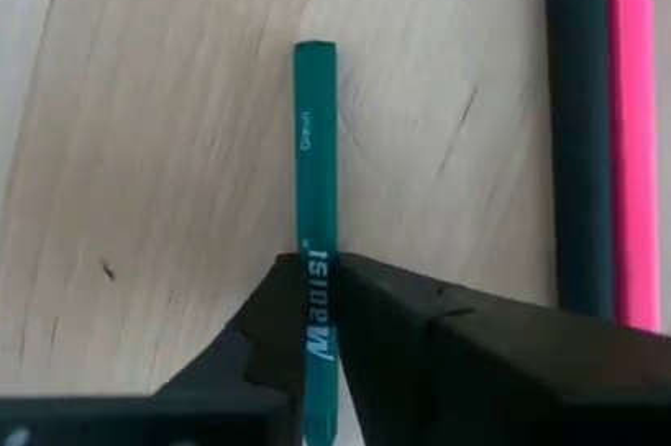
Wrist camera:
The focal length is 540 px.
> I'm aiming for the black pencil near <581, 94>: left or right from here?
Right
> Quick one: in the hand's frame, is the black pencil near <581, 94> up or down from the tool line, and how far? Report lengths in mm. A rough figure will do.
38 mm up
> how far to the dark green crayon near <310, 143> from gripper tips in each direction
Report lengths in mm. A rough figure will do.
4 mm to the left, 30 mm up, 3 mm back
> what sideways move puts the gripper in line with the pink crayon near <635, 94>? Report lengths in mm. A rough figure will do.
54 mm to the right
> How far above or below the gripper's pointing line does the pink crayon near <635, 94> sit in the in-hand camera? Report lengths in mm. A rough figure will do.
39 mm up
